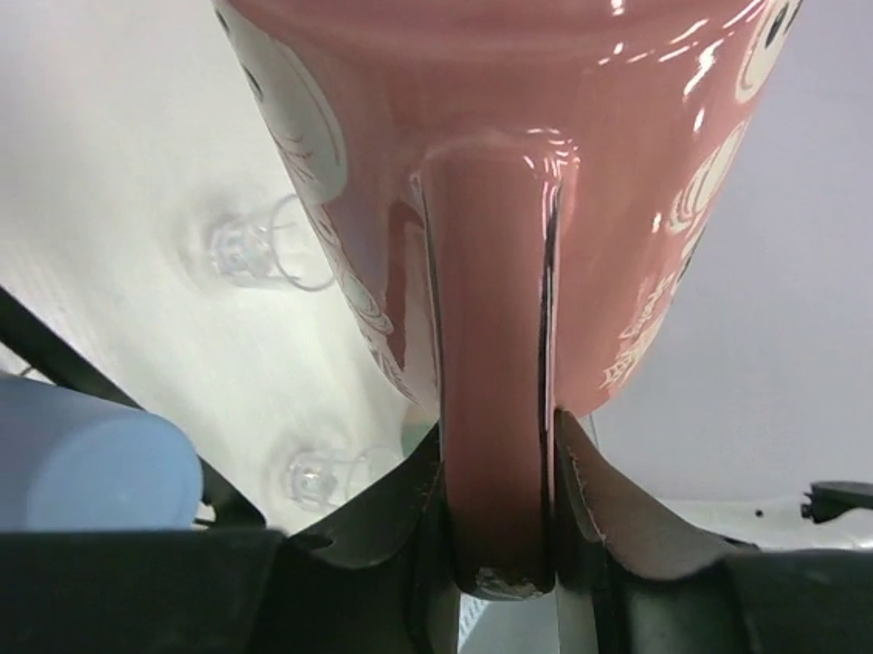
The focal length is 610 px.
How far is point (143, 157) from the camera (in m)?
0.370
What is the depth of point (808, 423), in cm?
80.6
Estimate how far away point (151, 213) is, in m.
0.374
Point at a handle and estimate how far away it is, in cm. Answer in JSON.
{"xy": [490, 189], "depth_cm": 9.1}
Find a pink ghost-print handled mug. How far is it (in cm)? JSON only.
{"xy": [507, 148], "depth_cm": 9.0}
